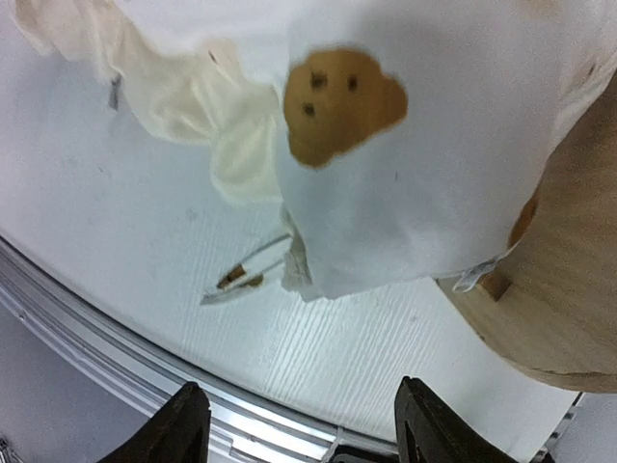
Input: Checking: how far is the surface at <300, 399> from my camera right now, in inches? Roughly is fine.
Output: 11 in
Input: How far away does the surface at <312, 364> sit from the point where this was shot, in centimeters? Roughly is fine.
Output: 28 cm
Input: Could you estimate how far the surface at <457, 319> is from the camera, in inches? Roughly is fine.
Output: 10 in
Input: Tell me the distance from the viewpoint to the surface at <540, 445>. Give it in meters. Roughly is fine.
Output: 0.25 m
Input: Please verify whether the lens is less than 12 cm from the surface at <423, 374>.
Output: No
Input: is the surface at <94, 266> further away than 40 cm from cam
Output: No
